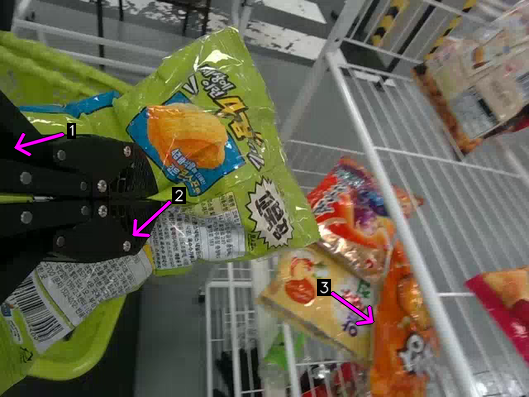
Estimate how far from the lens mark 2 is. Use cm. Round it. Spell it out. fourteen centimetres
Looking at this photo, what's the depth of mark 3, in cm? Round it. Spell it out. forty-seven centimetres
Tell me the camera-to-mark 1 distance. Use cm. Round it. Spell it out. ten centimetres
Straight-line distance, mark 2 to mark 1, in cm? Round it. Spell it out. six centimetres
